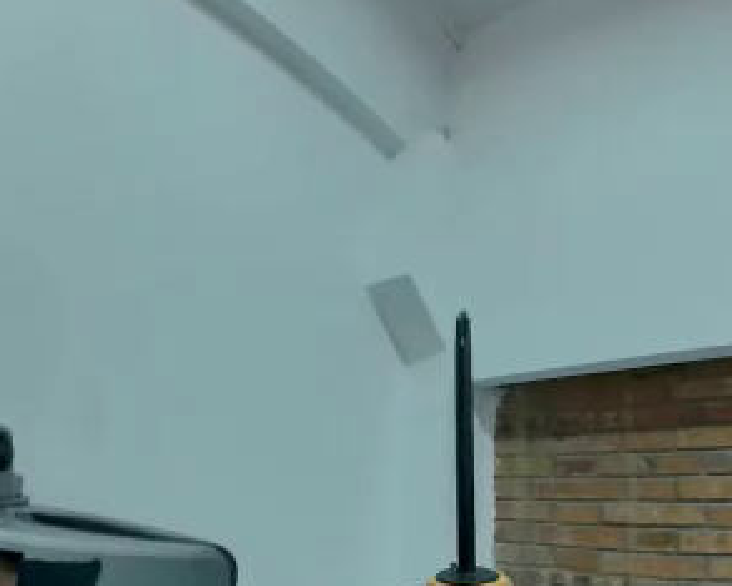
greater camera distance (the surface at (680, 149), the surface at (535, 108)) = The surface at (535, 108).
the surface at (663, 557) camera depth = 49.3 cm.
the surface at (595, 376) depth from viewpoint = 80.3 cm.
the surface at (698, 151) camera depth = 70.9 cm.
